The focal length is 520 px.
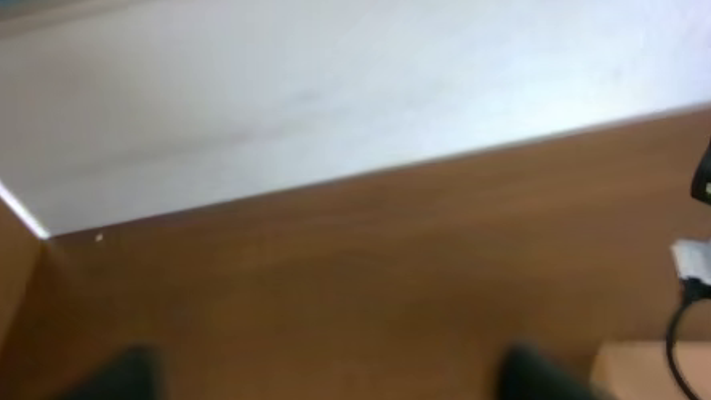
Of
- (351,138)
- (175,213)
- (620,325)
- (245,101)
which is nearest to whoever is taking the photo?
(620,325)

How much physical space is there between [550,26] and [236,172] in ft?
1.684

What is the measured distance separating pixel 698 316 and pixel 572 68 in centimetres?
37.0

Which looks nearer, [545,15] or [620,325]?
[620,325]

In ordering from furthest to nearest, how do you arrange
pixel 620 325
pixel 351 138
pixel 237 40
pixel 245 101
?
pixel 351 138 → pixel 245 101 → pixel 237 40 → pixel 620 325

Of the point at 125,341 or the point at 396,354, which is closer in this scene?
the point at 396,354

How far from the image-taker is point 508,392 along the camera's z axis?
92 mm

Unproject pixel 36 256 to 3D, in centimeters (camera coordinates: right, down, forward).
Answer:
(-54.1, 9.6, 85.7)

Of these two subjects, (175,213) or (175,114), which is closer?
(175,114)

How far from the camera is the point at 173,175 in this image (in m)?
0.826

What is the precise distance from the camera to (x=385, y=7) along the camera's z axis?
2.181 ft

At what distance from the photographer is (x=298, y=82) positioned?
0.731 meters

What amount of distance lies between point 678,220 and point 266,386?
57.8 centimetres

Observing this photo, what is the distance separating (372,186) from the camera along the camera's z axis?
842 mm

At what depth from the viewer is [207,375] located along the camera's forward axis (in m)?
0.662

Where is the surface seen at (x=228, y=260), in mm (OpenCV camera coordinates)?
(-194, 91, 786)

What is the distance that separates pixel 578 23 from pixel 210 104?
0.527 meters

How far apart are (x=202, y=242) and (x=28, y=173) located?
0.957 feet

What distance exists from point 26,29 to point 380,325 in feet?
1.919

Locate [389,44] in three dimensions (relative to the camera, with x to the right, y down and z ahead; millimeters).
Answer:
(46, -213, 703)

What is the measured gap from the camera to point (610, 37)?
735mm

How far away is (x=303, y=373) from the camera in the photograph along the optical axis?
643mm

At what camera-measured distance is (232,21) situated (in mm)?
655
